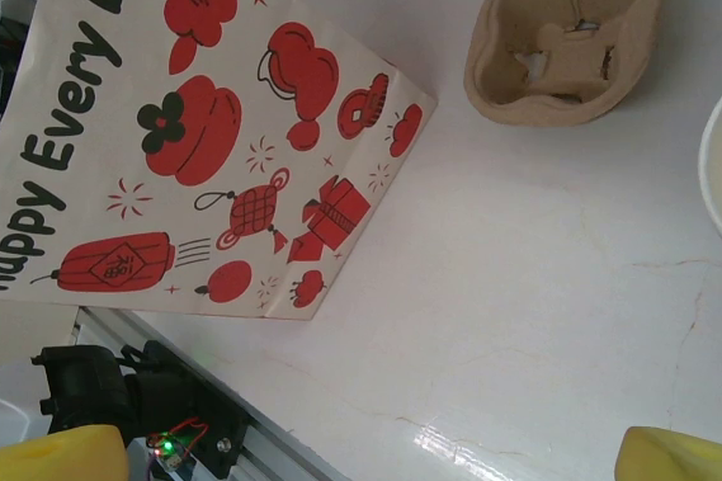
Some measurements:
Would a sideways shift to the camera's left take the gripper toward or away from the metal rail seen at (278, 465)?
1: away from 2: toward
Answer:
2
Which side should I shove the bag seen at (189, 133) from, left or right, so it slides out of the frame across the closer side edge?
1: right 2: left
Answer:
1
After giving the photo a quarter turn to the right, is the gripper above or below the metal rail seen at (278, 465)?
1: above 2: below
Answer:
2
